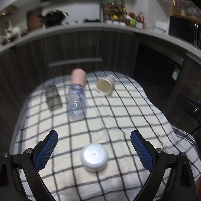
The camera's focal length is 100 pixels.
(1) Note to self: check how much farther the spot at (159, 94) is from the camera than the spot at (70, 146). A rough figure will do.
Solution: 473 millimetres
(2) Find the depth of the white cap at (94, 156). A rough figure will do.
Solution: 172 millimetres
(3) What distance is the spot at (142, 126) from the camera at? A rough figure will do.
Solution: 302 millimetres
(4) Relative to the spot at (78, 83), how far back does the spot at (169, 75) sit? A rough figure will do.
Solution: 179 millimetres
